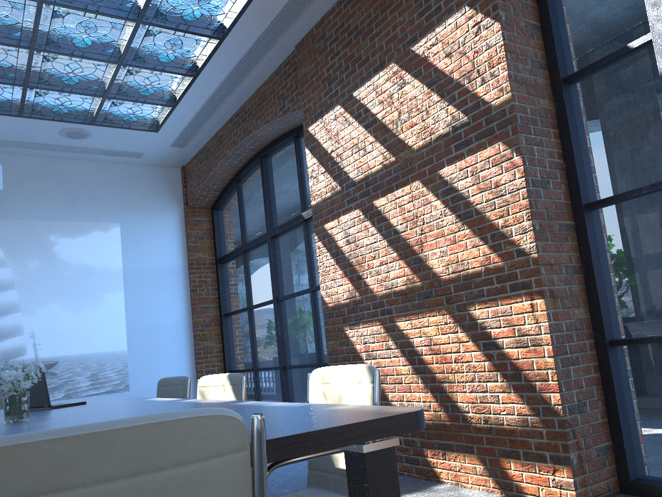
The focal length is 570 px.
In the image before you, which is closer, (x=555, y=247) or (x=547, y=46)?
(x=555, y=247)

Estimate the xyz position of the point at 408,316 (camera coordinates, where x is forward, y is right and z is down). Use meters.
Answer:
(4.27, 0.58, 0.33)

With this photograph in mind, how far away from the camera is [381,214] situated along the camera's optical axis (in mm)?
4531

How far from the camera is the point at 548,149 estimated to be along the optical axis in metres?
3.53

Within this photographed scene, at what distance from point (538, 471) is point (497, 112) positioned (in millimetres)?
2151

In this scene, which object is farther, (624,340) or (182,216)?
(182,216)

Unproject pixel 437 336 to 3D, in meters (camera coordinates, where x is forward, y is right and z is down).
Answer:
(4.01, 0.75, 0.45)

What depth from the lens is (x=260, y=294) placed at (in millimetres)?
7570

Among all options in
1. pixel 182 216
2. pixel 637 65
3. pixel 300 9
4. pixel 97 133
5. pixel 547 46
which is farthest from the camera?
pixel 182 216

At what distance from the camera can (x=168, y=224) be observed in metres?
8.50

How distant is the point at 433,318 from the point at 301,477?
178cm

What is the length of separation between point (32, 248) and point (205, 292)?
93.5 inches

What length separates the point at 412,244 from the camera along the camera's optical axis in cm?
421

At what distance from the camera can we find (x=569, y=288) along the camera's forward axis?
340 centimetres

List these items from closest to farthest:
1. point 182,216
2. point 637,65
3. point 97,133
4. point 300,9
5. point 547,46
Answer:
point 637,65 < point 547,46 < point 300,9 < point 97,133 < point 182,216

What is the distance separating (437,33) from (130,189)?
5685 mm

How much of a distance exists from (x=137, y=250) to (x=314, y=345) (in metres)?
3.35

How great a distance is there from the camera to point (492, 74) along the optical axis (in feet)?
11.7

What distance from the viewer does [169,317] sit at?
8.27 metres

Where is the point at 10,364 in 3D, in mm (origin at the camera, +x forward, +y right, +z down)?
(7130, -3987, 1152)

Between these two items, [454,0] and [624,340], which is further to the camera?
[454,0]

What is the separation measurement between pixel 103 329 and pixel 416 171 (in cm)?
539

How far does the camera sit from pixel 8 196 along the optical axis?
7.45 m
